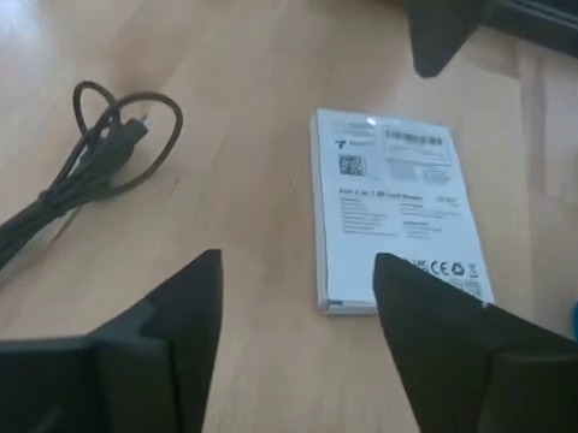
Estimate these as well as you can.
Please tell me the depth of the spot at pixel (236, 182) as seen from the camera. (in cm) roughly 21.2cm
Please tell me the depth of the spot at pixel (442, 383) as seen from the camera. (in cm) roughly 7.3cm
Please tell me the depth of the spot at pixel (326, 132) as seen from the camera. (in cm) roughly 22.3cm
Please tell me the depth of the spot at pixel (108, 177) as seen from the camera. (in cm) roughly 18.6cm
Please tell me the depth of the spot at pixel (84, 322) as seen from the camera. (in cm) roughly 16.2cm
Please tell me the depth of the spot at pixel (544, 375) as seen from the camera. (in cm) roughly 5.1cm
